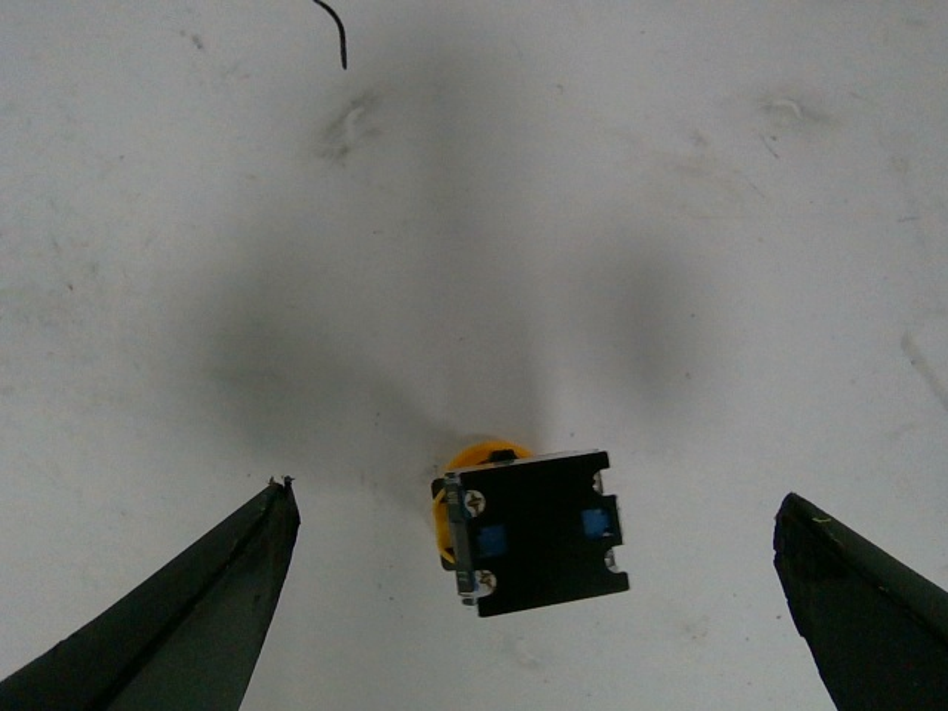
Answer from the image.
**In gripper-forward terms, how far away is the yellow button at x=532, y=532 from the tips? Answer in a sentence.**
The forward offset of the yellow button at x=532, y=532 from the gripper's fingertips along the tool axis is 10 mm.

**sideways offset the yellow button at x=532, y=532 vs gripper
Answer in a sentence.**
The horizontal offset in the image from the tool tip to the yellow button at x=532, y=532 is 3 mm right.

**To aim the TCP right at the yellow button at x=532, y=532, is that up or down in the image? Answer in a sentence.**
In the camera picture, the vertical way to aim at the yellow button at x=532, y=532 is down.

